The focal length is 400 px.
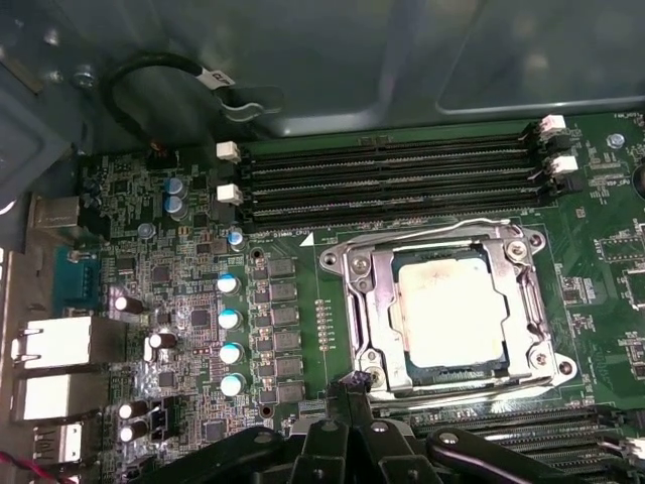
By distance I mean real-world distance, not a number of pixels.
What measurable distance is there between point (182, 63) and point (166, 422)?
136 mm

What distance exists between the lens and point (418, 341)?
0.165 meters

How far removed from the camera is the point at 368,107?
186mm

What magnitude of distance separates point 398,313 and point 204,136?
0.122m

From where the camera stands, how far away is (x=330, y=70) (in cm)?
15.9

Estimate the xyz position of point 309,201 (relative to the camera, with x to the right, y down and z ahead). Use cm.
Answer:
(-0.5, -2.1, 18.5)

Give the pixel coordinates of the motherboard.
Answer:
[131, 201]

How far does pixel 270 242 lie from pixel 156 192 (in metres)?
0.060

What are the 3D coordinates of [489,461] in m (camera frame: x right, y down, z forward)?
(0.041, 0.052, 0.096)

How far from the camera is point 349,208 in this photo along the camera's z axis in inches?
7.30

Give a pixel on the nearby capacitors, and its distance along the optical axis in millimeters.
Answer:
[230, 317], 166 millimeters

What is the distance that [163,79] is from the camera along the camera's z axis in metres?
0.150

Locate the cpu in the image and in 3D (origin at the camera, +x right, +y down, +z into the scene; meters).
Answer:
(443,307), at (0.052, 0.025, 0.168)

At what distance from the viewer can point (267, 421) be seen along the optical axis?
164 mm

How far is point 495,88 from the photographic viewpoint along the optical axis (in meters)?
0.178

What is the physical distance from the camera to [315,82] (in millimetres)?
166

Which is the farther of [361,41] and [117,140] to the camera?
[117,140]

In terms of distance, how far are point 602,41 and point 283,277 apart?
0.159 m

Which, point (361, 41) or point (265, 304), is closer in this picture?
point (361, 41)

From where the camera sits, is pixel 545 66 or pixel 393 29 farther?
pixel 545 66
